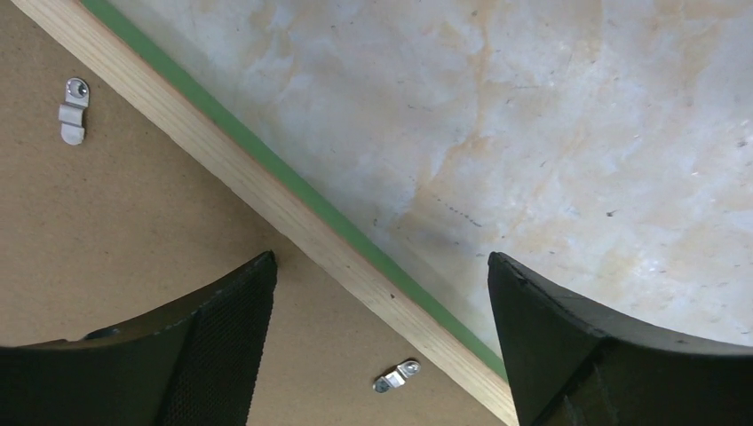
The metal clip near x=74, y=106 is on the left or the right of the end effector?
Left

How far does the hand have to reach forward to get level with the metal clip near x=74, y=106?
3.6 centimeters

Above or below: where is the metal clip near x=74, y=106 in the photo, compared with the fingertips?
Above

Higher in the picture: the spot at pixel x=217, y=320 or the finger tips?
The finger tips

